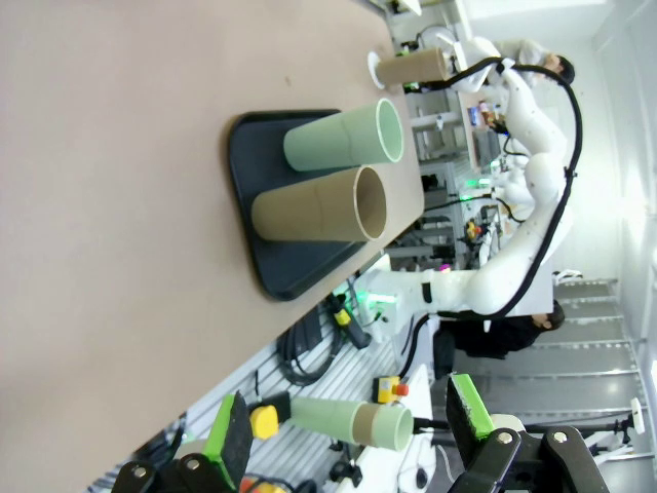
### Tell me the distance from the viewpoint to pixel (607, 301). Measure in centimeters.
about 408.1cm

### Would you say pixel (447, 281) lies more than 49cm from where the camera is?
yes

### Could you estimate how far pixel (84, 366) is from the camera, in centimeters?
about 27.9cm

